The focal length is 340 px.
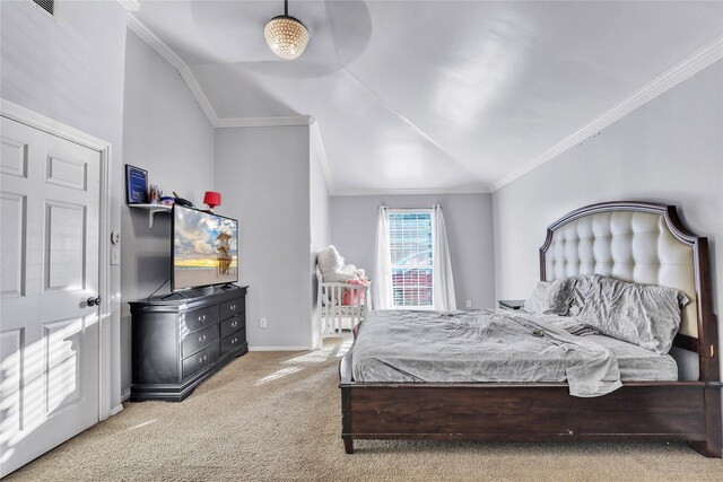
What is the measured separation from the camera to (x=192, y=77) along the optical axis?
3.55 meters

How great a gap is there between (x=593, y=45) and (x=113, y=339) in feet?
12.0

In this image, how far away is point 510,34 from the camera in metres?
2.17

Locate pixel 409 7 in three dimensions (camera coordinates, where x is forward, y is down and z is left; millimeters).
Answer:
(2270, -1564, -321)

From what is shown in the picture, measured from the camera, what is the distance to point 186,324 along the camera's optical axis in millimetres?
2736

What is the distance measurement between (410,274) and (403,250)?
45cm

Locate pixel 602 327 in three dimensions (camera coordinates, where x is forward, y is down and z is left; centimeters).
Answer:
(220, 56, -157)

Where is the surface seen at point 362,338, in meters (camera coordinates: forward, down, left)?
(2.26, 0.65, 0.00)

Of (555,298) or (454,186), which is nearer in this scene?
(555,298)

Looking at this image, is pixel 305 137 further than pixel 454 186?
No

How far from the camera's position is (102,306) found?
2.31 metres

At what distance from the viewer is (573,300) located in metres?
2.68

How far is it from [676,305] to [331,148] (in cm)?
394

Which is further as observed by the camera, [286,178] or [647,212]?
[286,178]

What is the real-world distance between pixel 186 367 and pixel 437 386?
2.04 metres

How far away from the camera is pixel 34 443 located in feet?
6.13

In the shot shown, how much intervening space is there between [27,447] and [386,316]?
233 centimetres

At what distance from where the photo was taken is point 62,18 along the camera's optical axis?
2.06 m

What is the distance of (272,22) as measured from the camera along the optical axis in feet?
8.01

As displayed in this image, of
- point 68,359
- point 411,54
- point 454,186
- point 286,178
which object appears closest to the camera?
point 68,359

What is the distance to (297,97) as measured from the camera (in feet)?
12.3

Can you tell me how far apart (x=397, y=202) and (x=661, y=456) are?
4.59 meters

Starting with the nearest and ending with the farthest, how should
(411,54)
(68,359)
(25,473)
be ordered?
(25,473) < (68,359) < (411,54)
